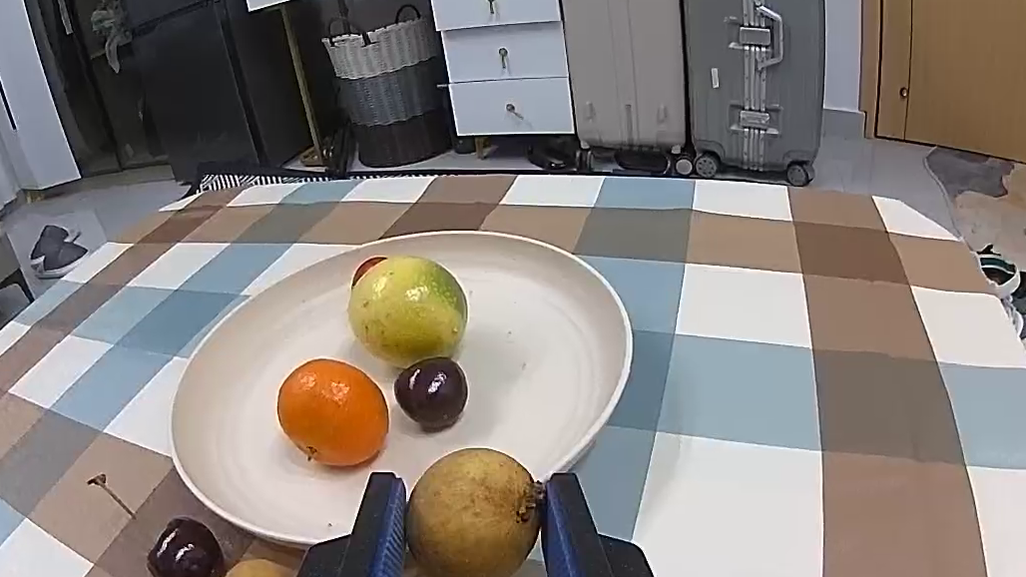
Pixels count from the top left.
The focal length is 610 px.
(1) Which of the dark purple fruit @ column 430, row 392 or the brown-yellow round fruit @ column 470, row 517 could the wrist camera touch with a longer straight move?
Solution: the dark purple fruit
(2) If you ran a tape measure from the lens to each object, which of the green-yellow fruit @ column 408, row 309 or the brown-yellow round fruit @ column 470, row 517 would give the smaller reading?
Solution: the brown-yellow round fruit
